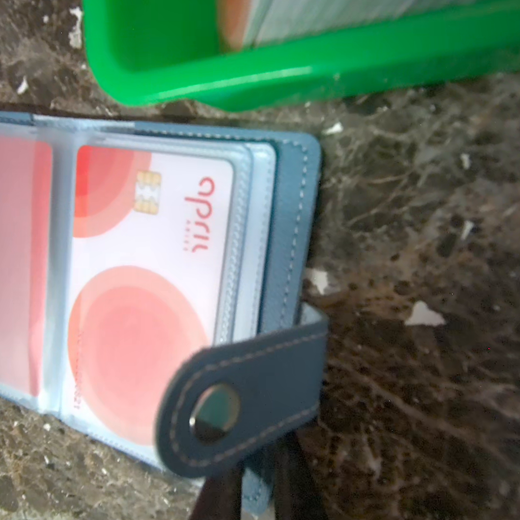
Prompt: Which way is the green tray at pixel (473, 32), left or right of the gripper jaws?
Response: right

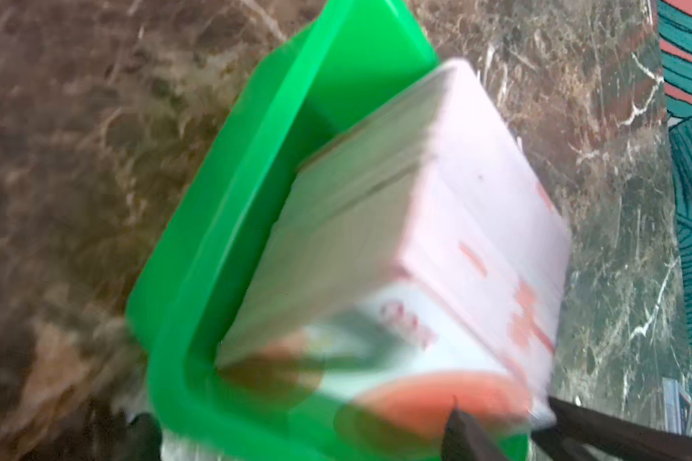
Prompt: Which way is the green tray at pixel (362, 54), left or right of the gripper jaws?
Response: right

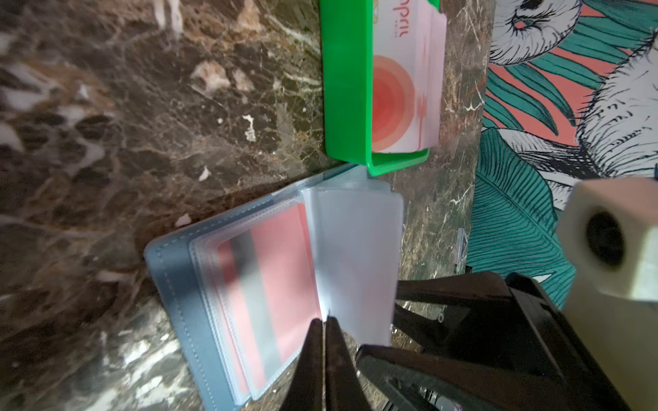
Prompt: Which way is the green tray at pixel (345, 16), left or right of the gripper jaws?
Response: right

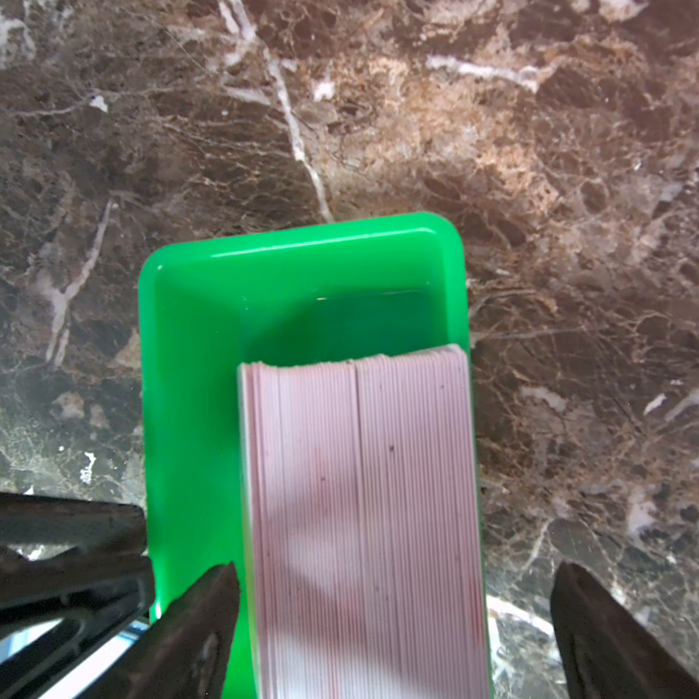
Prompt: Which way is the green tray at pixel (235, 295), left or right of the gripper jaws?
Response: left

